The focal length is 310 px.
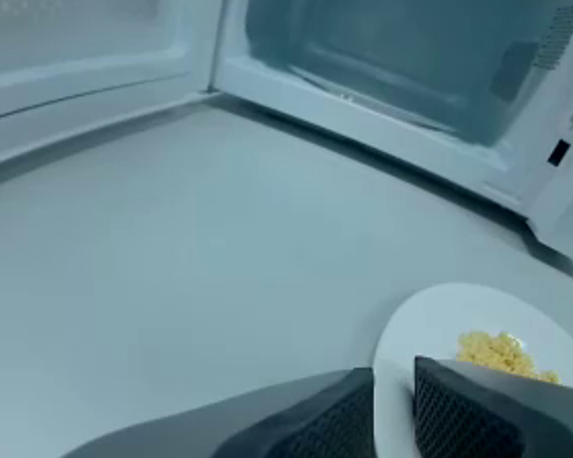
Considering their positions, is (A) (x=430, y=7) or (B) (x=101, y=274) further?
(A) (x=430, y=7)

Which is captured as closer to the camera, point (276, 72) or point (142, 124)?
point (142, 124)

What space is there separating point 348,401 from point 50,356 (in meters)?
0.10

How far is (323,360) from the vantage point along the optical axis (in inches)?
4.96

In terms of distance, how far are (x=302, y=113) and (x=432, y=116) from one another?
190 millimetres

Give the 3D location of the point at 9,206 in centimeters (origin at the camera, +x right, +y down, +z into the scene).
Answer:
(-14.9, -1.1, 13.1)

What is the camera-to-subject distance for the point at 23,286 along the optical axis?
0.10 metres

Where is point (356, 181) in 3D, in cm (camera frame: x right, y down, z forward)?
(5.9, -3.9, 25.6)

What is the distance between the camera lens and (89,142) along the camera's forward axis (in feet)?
0.64

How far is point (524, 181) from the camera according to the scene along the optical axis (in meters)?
0.24

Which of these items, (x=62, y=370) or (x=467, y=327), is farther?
(x=467, y=327)

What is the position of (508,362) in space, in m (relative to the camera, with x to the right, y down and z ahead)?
(0.112, 0.068, 0.133)

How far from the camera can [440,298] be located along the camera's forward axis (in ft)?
0.47

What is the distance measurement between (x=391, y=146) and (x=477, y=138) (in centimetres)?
15.1

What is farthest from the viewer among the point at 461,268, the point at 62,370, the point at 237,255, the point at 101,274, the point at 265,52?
the point at 265,52

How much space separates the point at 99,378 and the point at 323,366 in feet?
0.28

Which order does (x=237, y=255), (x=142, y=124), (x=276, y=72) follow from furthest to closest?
(x=276, y=72), (x=142, y=124), (x=237, y=255)

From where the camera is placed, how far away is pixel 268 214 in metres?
0.19

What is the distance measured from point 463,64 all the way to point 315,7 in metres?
0.26

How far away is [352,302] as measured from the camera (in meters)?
0.15

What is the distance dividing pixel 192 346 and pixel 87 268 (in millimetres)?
60

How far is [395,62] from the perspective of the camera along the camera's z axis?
46.2cm

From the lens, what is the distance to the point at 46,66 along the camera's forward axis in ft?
0.46
